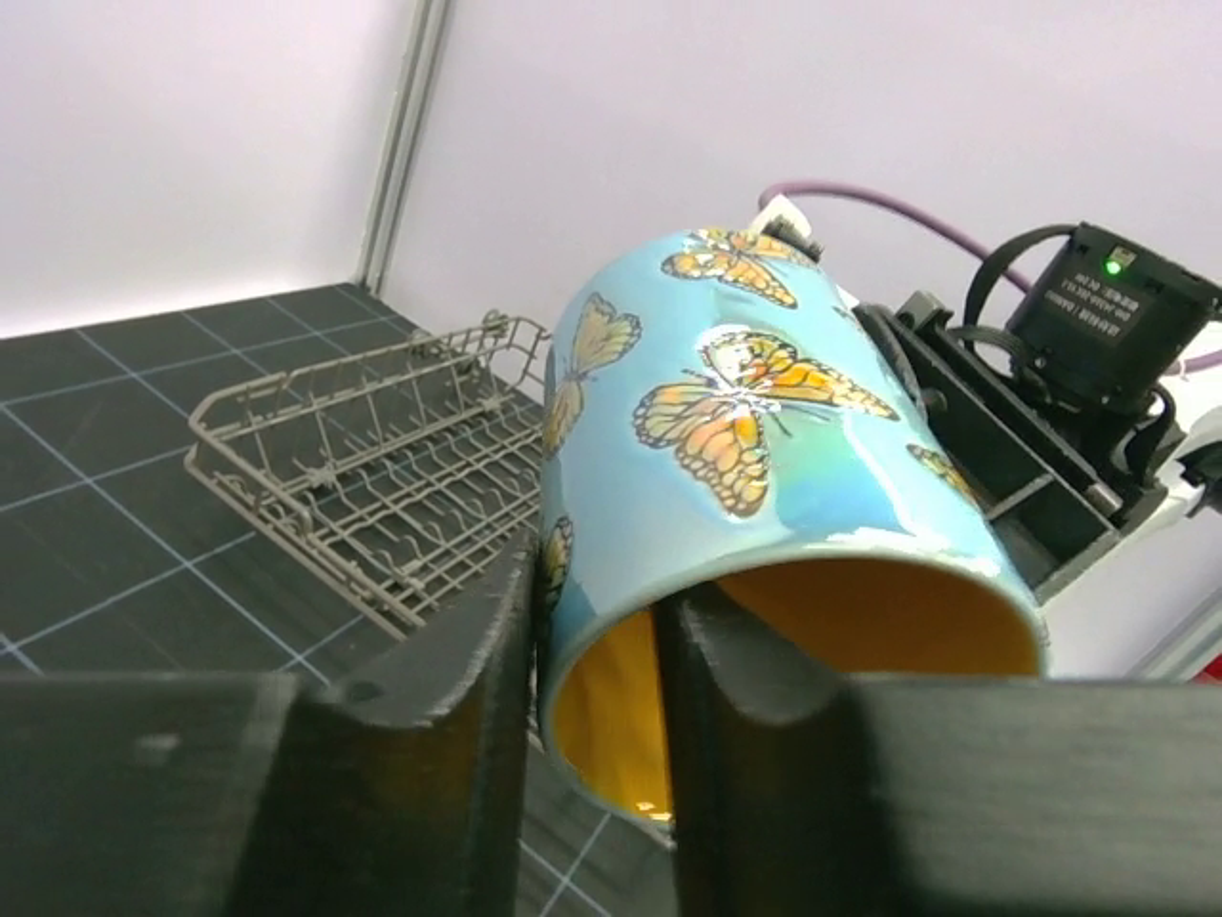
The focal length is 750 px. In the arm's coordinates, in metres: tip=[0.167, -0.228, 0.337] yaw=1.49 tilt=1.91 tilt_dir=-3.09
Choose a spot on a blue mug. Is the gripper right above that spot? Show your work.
Blue mug: pixel (736, 444)
Going straight down, the gripper lands at: (595, 554)
Gap right in the image ≈ 0.010 m
Gap up in the image ≈ -0.018 m (measured parallel to the ground, though from here the point appears above the landing spot)
Image right, in the arm's axes = (cos(yaw), sin(yaw)) = (cos(1.49), sin(1.49)) = (0.081, 0.997)
Image up, in the arm's axes = (-sin(yaw), cos(yaw)) = (-0.997, 0.081)
Move = gap right × image right + gap up × image up = 0.010 × (0.081, 0.997) + (-0.018) × (-0.997, 0.081) = (0.019, 0.009) m
Target = tip + move = (0.167, -0.228) + (0.019, 0.009) = (0.186, -0.219) m
Length of the move = √(0.019² + 0.009²) = 0.021 m
Lined up (within 0.02 m)? 0.021 ≥ 0.02, so no
